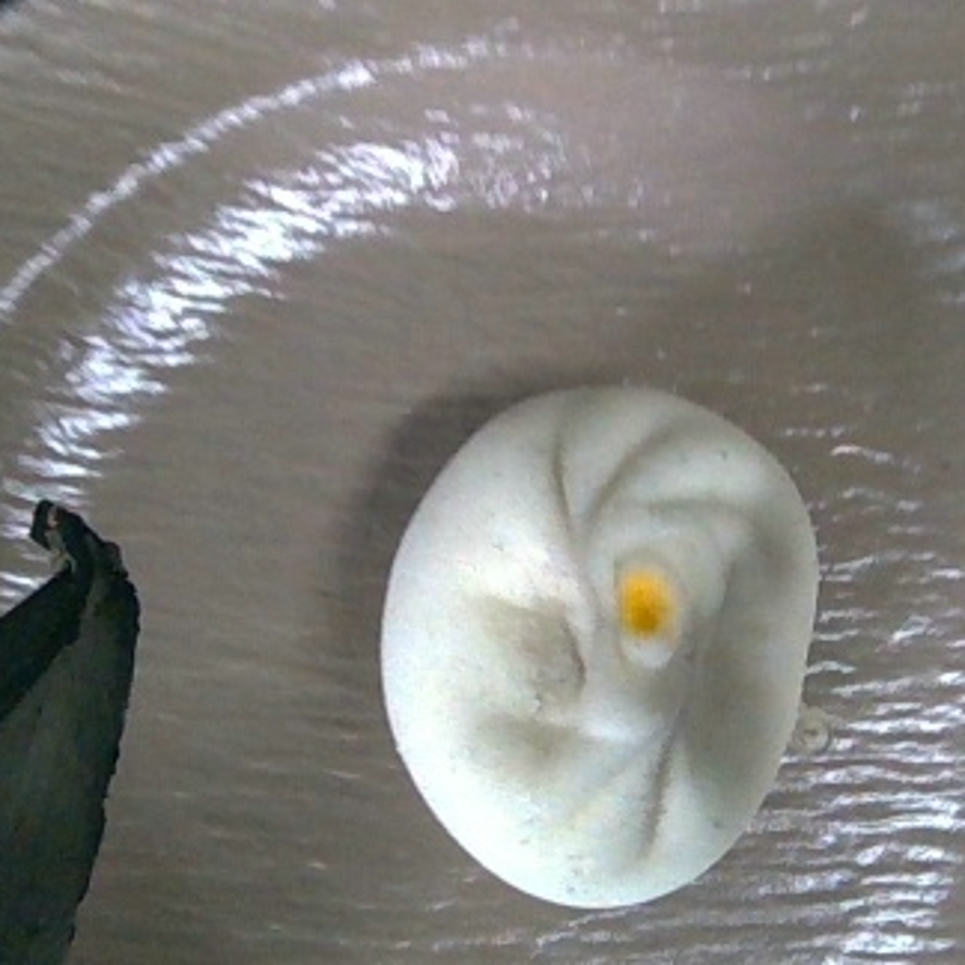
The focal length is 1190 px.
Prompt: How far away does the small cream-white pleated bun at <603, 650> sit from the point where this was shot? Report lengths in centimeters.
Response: roughly 12.5 cm

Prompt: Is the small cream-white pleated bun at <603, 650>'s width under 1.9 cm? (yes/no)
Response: no

